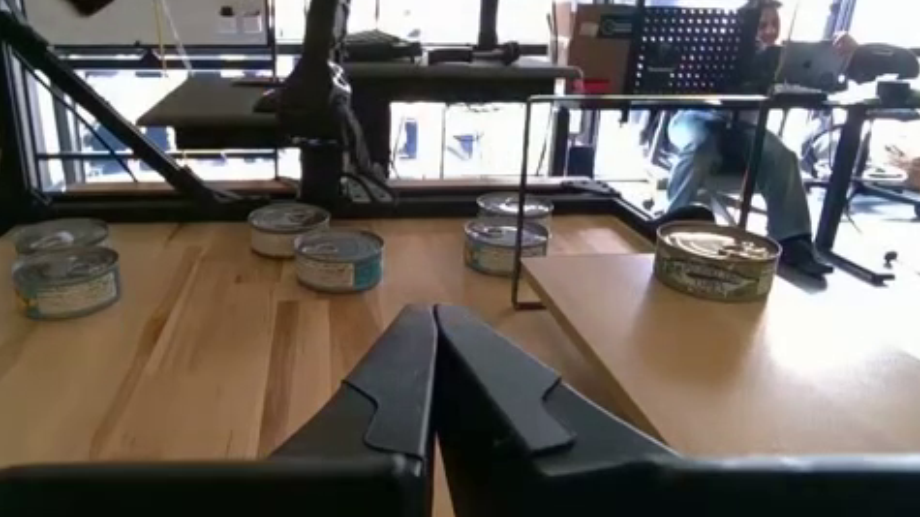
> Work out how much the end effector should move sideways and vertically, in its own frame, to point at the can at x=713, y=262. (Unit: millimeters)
The gripper should go 232 millimeters to the right and 132 millimeters down.
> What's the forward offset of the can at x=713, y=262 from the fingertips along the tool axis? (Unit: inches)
Around 12.8 inches forward.
